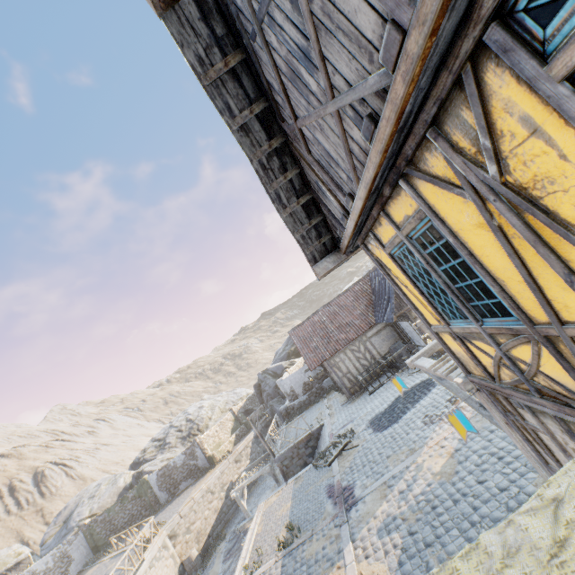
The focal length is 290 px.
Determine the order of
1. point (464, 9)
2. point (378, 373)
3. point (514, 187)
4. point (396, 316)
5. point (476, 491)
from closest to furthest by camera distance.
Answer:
point (464, 9), point (514, 187), point (476, 491), point (396, 316), point (378, 373)

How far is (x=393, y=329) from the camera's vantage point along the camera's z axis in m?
19.2

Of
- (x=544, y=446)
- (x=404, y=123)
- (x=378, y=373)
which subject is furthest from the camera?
(x=378, y=373)

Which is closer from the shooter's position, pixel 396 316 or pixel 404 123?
pixel 404 123

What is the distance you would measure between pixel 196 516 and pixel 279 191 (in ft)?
88.2

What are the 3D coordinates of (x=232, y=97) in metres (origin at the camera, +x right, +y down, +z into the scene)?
(-0.70, -2.40, 3.62)

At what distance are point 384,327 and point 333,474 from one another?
10.2m

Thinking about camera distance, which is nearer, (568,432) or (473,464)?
(568,432)

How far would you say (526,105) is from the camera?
148cm

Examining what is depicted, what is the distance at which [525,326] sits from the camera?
8.48 feet

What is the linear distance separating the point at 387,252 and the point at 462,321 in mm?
1339

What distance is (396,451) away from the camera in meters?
10.1

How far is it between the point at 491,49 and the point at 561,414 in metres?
3.50

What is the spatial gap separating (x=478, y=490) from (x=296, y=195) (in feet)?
25.1

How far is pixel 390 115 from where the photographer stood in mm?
1925

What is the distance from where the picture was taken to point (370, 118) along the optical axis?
2160 mm

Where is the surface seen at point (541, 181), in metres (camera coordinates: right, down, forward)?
(1.46, -0.61, 1.66)

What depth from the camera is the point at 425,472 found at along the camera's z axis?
820 centimetres

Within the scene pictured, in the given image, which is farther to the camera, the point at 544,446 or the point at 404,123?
the point at 544,446

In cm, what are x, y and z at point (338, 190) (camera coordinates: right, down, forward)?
(64, -123, 363)

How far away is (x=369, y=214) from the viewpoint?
3.85 meters

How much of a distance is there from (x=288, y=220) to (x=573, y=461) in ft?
13.8

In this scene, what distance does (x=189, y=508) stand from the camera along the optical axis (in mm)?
22047
